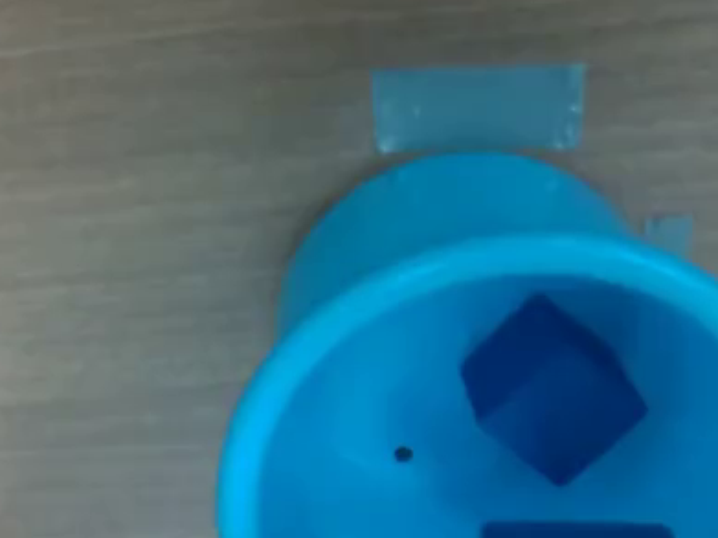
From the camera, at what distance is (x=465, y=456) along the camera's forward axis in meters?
0.26

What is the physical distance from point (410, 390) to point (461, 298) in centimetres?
2.6

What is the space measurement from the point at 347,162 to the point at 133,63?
1.92 inches

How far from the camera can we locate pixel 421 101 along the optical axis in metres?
0.23

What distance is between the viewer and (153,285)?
25.0cm

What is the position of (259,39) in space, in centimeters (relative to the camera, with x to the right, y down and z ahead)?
(-2.0, -4.7, 22.9)

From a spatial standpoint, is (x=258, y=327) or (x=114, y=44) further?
(x=258, y=327)

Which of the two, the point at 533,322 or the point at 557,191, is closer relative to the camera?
the point at 557,191

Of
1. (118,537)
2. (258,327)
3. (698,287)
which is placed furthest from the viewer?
(118,537)

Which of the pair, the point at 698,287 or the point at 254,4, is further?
the point at 254,4

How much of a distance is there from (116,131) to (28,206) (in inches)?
1.03

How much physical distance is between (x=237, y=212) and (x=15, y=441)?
0.08 meters

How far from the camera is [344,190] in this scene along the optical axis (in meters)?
0.24

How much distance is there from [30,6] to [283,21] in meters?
0.05

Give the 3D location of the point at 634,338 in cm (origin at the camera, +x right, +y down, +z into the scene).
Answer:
(6.0, 1.5, 24.4)

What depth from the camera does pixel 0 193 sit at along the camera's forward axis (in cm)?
24.0

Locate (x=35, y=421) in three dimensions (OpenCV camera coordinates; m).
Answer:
(-0.076, 0.036, 0.262)

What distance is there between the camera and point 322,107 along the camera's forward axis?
235 millimetres

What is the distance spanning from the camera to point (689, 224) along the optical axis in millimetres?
249

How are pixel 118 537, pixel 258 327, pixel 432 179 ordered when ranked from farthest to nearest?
pixel 118 537, pixel 258 327, pixel 432 179

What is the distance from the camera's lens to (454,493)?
0.861ft

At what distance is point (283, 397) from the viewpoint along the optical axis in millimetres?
179

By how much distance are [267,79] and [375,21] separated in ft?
0.08
